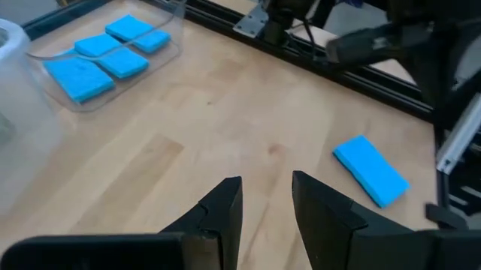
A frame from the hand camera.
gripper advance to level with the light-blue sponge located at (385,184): 20.8 cm.
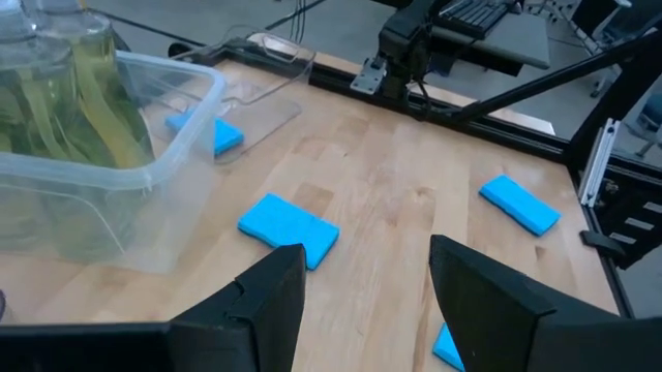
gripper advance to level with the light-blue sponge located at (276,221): 25.9 cm.
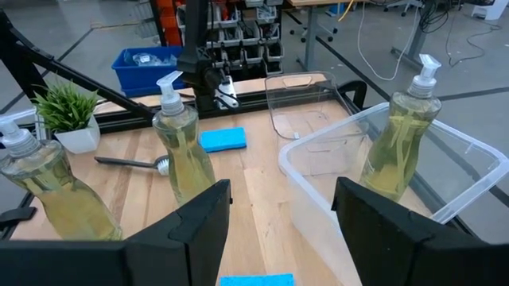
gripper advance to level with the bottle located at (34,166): 16.7 cm.
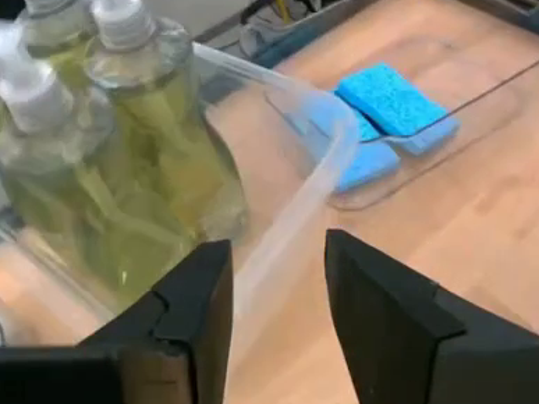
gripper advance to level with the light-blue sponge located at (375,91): 34.0 cm.
